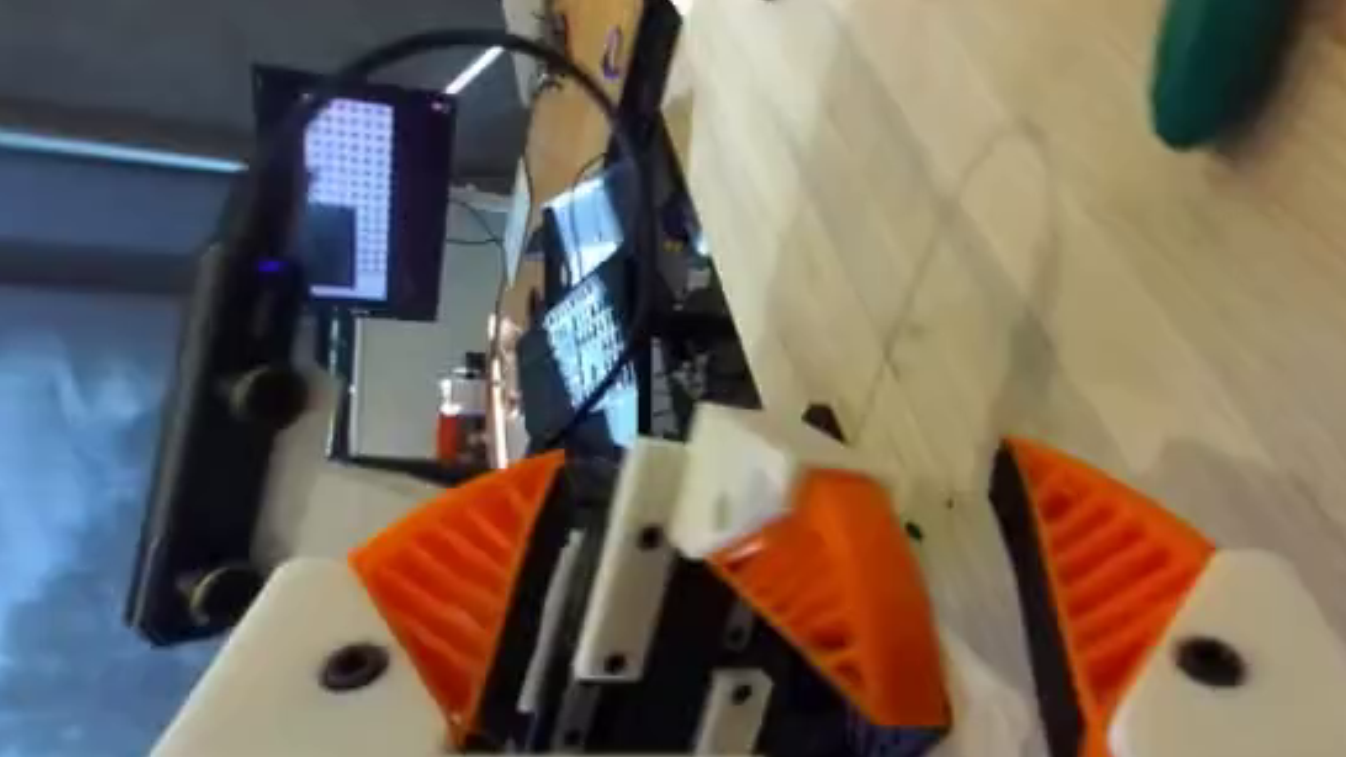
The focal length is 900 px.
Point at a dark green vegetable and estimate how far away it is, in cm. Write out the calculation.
Pixel: (1223, 55)
Endpoints: (1152, 72), (1280, 72)
Apparent size = 1280 − 1152 = 128 px
Physical size ≈ 4.0 cm
Depth = focal length × physical size / apparent size = 900 × 4.0 / 128 = 28.1 cm
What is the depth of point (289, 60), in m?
2.89
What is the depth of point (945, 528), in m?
0.42
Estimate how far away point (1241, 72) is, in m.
0.27
